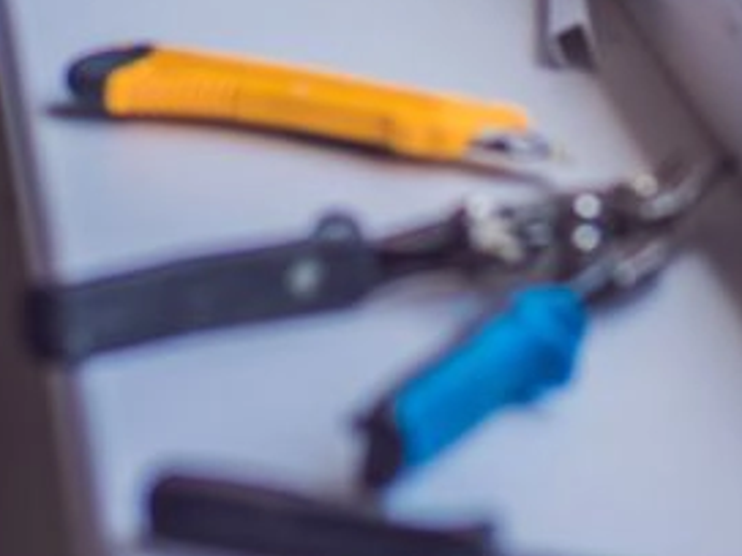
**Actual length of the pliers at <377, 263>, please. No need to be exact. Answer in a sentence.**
It's about 0.2 m long.

